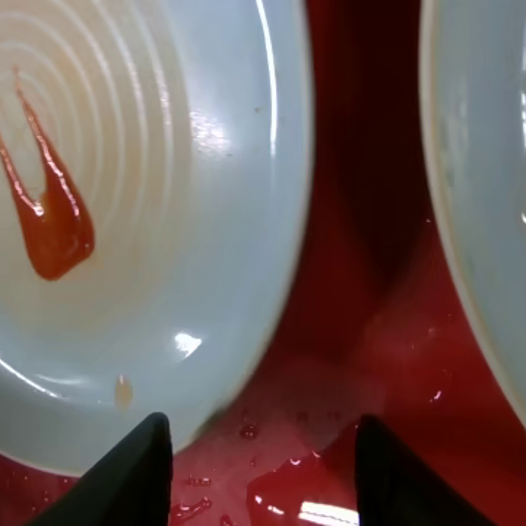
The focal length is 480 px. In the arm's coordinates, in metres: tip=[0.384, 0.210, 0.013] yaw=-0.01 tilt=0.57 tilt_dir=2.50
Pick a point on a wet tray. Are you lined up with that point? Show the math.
Wet tray: at (370, 338)
Going straight down, the gripper lands at: (302, 399)
Gap right in the picture ~ 0.016 m
Gap up in the picture ~ 0.017 m
Picture right, in the arm's axes = (cos(yaw), sin(yaw)) = (cos(-0.01), sin(-0.01)) = (1.000, -0.010)
Picture up, in the arm's axes = (-sin(yaw), cos(yaw)) = (0.010, 1.000)
Move = gap right * picture right + gap up * picture up = 0.016 * (1.000, -0.010) + 0.017 * (0.010, 1.000) = (0.016, 0.017) m
Target = tip + move = (0.384, 0.210) + (0.016, 0.017) = (0.400, 0.227) m
Distance to move = sqrt(0.016**2 + 0.017**2) = 0.023 m
Lined up (within 0.02 m)? 0.023 >= 0.02, so no
